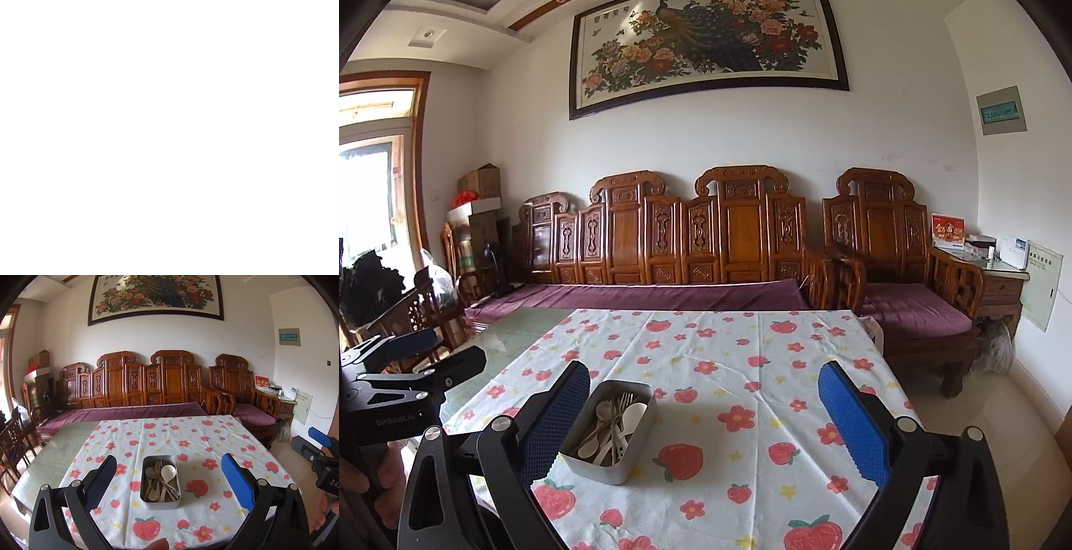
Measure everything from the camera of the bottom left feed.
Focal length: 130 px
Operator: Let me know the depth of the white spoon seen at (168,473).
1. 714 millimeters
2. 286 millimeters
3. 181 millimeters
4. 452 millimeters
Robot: 4
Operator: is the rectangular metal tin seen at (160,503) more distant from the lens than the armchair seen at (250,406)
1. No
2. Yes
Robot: 1
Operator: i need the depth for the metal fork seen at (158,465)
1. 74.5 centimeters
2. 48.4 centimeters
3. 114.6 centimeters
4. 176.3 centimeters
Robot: 2
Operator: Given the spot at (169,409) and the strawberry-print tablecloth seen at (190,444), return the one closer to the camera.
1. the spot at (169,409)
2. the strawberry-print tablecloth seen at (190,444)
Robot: 2
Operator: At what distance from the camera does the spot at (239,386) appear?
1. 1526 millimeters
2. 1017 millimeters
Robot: 1
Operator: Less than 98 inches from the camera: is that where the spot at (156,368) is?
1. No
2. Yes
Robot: 2
